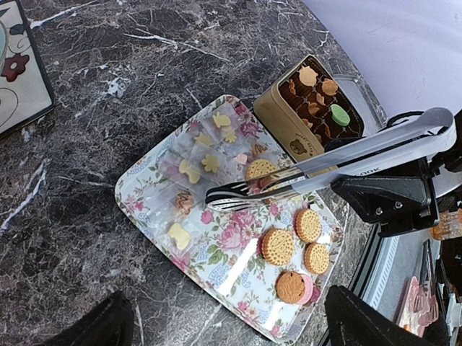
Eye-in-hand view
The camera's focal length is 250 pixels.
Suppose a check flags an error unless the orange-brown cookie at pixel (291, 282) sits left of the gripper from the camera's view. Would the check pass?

No

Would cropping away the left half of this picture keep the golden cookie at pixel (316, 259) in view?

Yes

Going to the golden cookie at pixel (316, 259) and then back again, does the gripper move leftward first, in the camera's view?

No

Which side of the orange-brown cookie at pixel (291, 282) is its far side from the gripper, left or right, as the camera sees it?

Right

